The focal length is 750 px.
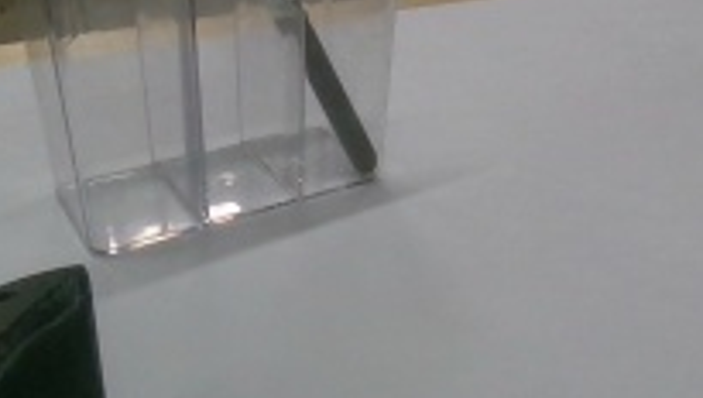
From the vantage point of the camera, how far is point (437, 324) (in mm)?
250

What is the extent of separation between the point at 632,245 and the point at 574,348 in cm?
7.3

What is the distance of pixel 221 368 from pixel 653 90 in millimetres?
317

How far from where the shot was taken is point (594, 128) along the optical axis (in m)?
0.386

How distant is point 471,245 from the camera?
29.1 cm

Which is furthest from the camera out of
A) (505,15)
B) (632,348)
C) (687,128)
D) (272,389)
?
(505,15)

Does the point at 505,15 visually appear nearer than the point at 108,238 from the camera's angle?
No

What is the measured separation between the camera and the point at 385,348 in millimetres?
239

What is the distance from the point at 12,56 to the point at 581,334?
0.396 m

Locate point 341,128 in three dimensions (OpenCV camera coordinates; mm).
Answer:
(-4, -28, 302)

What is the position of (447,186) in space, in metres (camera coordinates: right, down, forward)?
(0.042, -0.005, 0.327)

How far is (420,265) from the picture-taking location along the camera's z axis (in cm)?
27.7

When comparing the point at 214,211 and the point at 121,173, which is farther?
the point at 214,211

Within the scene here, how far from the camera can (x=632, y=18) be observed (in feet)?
1.776

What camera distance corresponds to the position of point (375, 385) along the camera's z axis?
224 millimetres

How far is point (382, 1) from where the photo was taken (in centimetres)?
28.4

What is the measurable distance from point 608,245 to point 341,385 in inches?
5.26

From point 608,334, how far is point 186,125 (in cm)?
16.3

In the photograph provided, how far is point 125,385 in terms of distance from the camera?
8.69 inches

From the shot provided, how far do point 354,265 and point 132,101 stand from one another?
96mm

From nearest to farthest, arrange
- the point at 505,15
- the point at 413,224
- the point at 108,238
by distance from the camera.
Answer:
the point at 108,238, the point at 413,224, the point at 505,15

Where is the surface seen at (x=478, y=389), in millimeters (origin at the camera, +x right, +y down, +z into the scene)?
(39, 59, 225)
